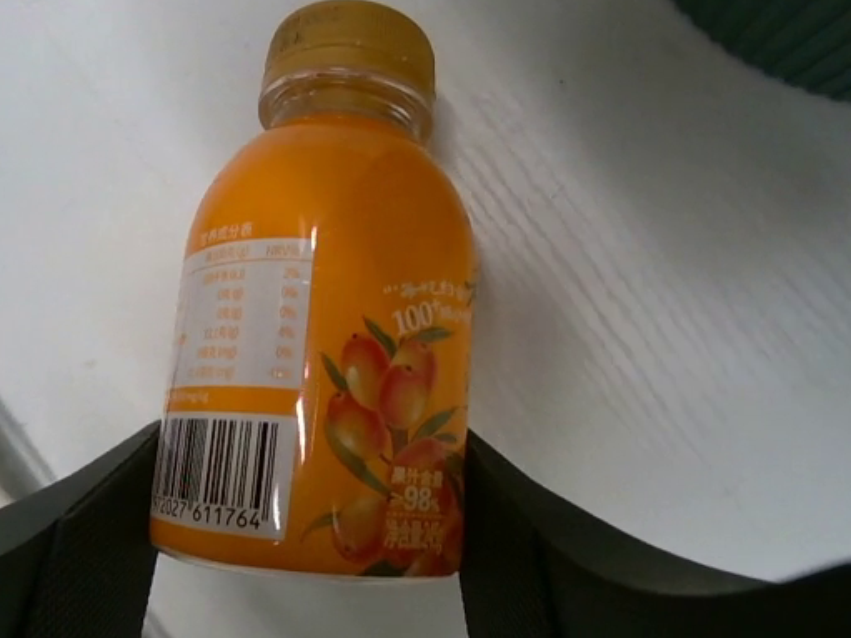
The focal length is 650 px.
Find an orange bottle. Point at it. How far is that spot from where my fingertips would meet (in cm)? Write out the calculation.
Where the fingertips would meet: pixel (310, 441), depth ≈ 14.9 cm
Orange bottle: pixel (323, 327), depth ≈ 11.1 cm
Forward = object depth - fingertip depth = 11.1 - 14.9 = -3.8 cm
Right of the fingertips ≈ 0.4 cm
Down from the fingertips ≈ -2.3 cm
Distance = √(forward² + right² + down²) = √((-3.8)² + 0.4² + (-2.3)²) = 4.5 cm
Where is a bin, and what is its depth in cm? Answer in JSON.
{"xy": [788, 9], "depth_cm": 13.1}
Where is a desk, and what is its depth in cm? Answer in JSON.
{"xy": [671, 327], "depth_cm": 16.6}
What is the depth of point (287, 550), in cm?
10.3
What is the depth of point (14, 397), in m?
0.218
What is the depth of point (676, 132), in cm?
16.1
